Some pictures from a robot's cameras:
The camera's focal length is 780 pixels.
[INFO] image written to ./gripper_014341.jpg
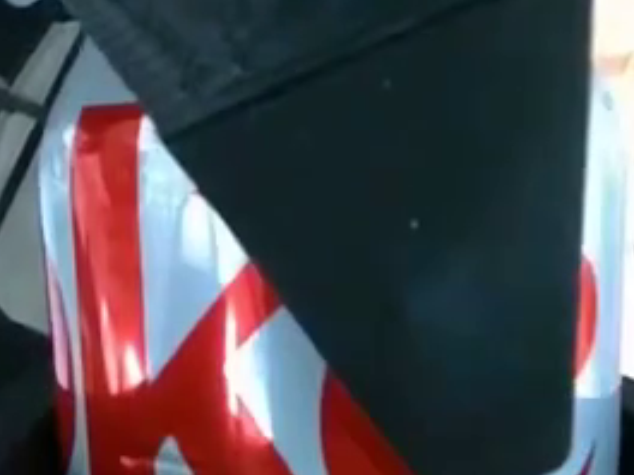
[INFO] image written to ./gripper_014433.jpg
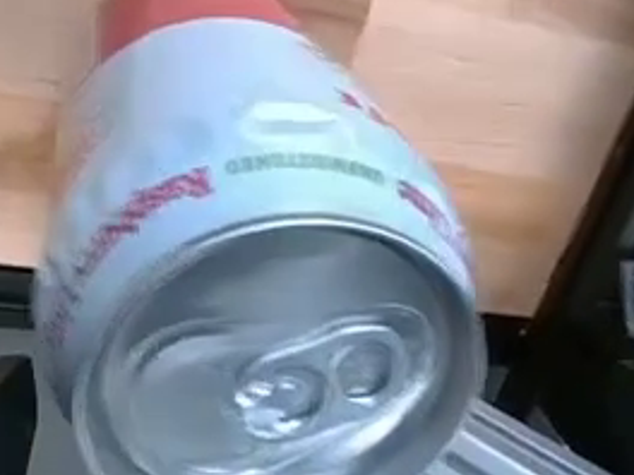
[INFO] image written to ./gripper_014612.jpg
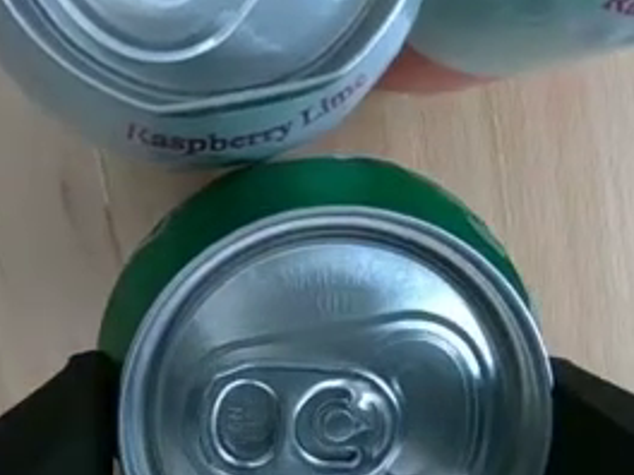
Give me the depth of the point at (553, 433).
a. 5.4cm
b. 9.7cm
b
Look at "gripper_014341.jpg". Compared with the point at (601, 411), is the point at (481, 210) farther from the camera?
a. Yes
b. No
b
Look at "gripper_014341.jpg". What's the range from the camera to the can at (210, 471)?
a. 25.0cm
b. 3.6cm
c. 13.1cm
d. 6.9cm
d
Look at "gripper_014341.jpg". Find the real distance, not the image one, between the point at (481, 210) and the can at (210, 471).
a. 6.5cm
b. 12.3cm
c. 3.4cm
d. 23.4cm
c
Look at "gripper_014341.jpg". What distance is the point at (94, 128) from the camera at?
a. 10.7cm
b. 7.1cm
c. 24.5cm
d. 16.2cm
b
